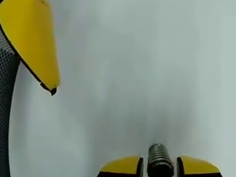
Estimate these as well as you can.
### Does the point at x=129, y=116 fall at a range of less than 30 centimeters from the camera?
yes

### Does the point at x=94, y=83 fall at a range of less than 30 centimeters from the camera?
yes

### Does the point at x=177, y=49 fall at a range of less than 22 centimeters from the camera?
yes

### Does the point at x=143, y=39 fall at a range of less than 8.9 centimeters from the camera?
no

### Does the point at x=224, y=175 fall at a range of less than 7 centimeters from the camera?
no

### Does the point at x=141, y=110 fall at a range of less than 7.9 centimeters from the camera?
no

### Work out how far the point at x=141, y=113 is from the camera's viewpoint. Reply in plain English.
The distance from the camera to the point at x=141, y=113 comes out to 14.1 centimeters.

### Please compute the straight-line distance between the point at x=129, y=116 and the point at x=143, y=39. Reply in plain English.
As the crow flies, the point at x=129, y=116 to the point at x=143, y=39 is 7.5 centimeters.

